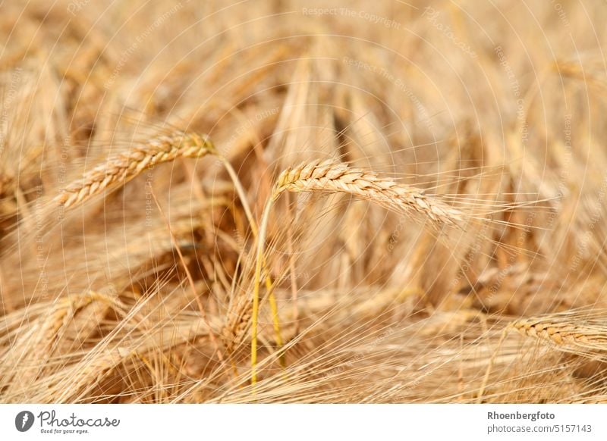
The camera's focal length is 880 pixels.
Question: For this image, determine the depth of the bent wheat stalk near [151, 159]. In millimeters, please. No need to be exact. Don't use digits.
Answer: three hundred ninety-nine millimetres

